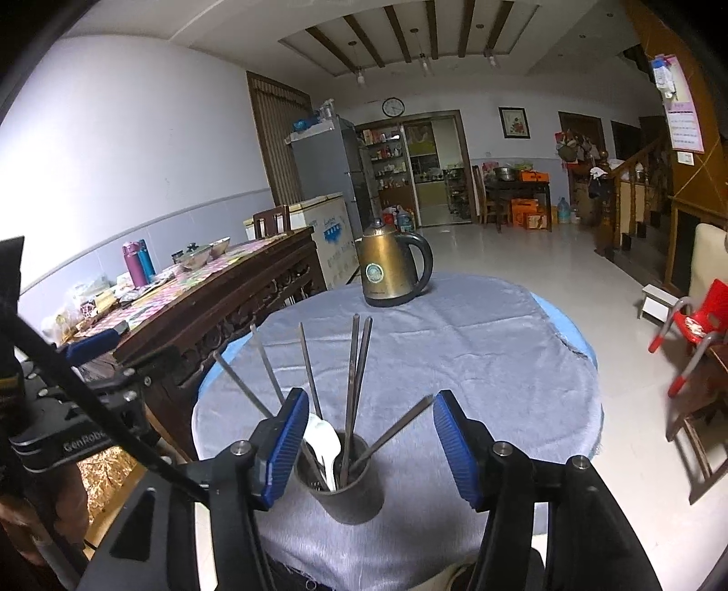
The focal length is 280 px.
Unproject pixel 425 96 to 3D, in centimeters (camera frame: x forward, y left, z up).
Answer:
(323.5, -88.7, 345.1)

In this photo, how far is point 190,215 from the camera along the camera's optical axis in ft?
5.364

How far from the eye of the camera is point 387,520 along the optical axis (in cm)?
28.6

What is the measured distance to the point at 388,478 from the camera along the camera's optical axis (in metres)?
0.343

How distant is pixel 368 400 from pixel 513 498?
0.417 metres

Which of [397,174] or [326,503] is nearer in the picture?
[326,503]

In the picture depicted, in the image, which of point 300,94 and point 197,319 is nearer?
point 197,319

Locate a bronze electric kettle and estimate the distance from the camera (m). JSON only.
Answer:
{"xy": [394, 271], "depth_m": 0.719}

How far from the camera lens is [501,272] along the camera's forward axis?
7.799 feet

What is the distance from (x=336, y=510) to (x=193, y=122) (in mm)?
2548

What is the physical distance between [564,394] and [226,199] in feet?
8.196

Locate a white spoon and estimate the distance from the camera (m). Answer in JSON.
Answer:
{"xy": [323, 439], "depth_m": 0.269}

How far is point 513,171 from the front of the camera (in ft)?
10.830

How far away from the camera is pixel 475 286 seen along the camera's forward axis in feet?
2.385

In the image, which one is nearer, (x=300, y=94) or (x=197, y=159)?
(x=197, y=159)

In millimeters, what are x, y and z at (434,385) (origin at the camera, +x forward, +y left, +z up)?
(484, -119, -119)

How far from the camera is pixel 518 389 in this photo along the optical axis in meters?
0.427

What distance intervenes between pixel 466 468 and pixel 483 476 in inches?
0.40

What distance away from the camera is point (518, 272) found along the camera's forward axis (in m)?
2.308

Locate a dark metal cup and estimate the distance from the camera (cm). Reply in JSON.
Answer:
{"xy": [348, 493], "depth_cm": 24.0}
